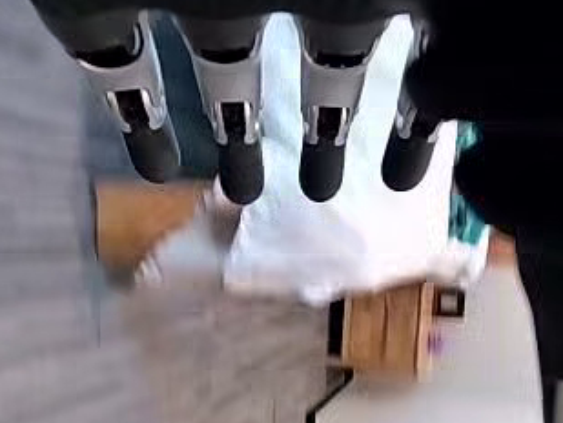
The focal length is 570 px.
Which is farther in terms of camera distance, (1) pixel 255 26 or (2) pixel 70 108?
(2) pixel 70 108

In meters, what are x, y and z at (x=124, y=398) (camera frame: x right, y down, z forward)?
(-0.292, 0.346, 1.039)

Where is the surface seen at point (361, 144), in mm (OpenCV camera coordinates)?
(108, -87, 786)

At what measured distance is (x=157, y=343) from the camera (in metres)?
1.12

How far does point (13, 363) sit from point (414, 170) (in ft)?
2.63

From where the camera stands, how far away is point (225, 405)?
1397 mm

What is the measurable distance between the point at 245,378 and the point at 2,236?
2.772 feet

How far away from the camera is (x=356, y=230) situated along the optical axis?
30.84 inches

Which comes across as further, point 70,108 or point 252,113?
point 70,108

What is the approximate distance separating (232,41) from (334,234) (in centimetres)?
67.5

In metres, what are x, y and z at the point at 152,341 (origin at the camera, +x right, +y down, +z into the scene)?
(-0.254, 0.256, 1.112)

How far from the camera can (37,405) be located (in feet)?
2.83

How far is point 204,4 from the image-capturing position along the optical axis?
0.277 ft

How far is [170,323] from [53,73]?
0.51m

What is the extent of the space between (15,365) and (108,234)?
249 millimetres

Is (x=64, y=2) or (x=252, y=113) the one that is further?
(x=252, y=113)

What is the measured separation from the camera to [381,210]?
2.546 feet

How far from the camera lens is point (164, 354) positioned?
1.15m

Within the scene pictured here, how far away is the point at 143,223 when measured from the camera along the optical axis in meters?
0.95

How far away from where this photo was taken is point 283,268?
839 millimetres

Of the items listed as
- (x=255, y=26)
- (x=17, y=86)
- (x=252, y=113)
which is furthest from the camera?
(x=17, y=86)

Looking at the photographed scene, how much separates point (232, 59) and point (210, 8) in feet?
0.17

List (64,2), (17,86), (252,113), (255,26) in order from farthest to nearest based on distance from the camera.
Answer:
(17,86) > (252,113) > (255,26) > (64,2)
